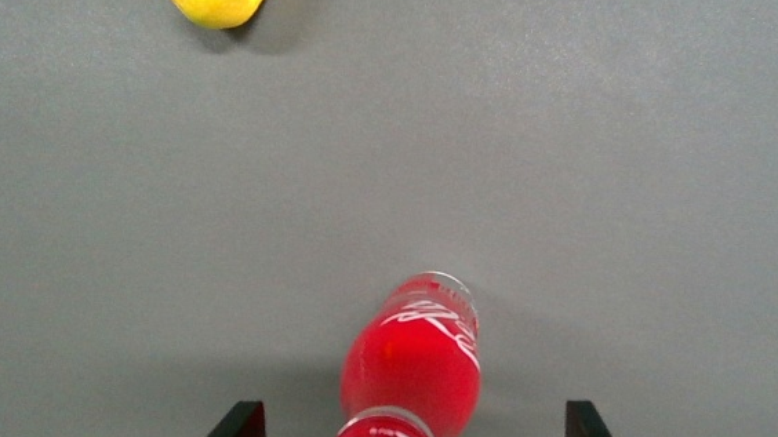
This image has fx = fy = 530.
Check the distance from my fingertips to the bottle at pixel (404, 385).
0.9 cm
